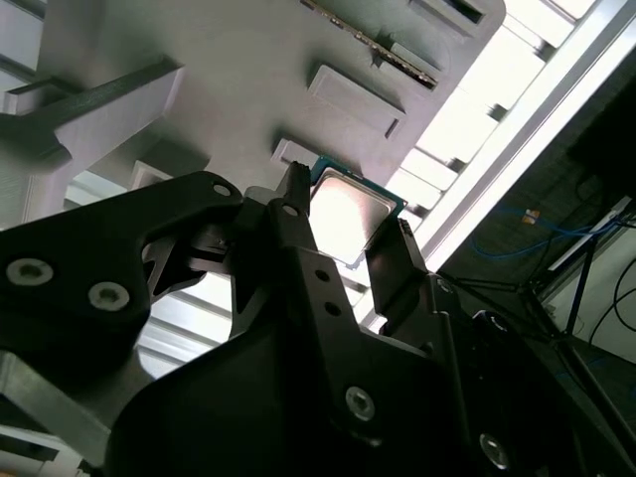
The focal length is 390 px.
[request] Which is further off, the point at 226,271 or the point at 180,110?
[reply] point at 180,110
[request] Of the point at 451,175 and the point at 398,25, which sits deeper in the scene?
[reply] point at 451,175
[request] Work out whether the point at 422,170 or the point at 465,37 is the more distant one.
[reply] point at 422,170
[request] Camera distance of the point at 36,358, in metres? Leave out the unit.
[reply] 0.060
